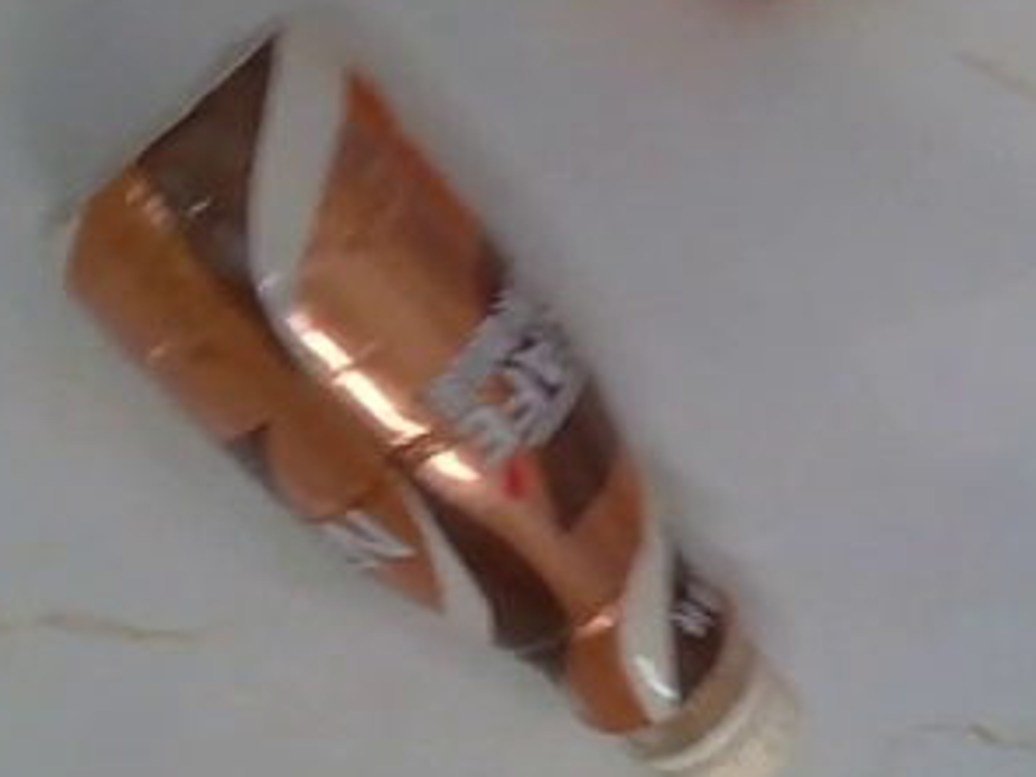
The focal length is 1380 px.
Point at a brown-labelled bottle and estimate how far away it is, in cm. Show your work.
Position in the image: (407, 435)
Edge pixels: (348, 557), (575, 353)
Size in pixels = √((575 - 348)² + (557 - 353)²) = 305 px
True size ≈ 5.1 cm
Depth = focal length · true size / size in pixels = 1380 · 5.1 / 305 = 23.1 cm
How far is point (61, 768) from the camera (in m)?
0.24
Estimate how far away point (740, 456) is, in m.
0.31
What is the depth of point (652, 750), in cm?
26.4
